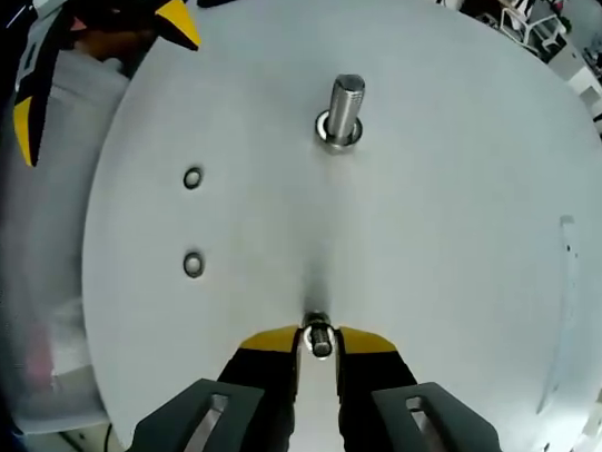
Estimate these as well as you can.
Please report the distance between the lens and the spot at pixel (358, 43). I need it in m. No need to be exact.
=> 0.20 m.
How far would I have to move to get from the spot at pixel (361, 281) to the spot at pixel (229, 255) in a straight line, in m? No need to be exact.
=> 0.09 m.
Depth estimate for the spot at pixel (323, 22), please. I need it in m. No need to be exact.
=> 0.21 m.
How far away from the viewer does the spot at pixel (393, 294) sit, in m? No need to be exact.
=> 0.16 m.
